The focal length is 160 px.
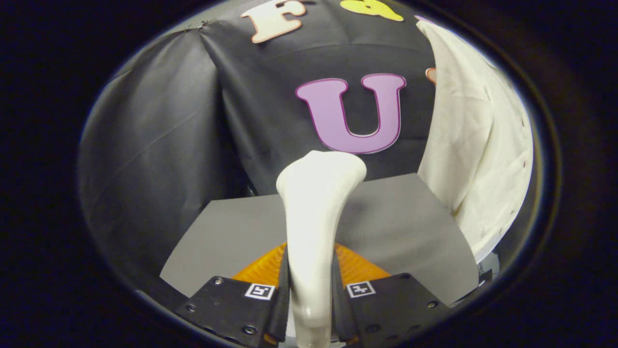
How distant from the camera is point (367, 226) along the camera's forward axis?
0.23m

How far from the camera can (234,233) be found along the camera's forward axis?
0.29 m

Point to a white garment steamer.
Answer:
[316,218]

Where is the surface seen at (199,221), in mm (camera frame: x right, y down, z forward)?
(-316, 133, 346)

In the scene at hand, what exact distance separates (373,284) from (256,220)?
293mm

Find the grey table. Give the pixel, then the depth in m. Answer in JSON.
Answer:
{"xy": [401, 227], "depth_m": 0.213}

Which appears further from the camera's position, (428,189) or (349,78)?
(349,78)

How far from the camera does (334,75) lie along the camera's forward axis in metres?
0.37

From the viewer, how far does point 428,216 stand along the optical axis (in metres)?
0.21

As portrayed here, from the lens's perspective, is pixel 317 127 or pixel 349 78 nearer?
pixel 349 78

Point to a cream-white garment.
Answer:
(475, 145)

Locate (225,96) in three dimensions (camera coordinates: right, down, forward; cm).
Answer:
(-29.7, -33.0, 41.0)

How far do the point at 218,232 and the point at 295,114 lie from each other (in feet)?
1.49

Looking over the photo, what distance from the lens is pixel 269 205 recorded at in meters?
0.35

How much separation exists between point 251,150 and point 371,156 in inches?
16.68

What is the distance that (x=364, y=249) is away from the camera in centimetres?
19.7

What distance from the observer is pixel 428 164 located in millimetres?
242

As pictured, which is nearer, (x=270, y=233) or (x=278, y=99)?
(x=270, y=233)

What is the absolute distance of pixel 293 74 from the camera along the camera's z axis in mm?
386

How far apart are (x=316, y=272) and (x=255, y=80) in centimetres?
57.9
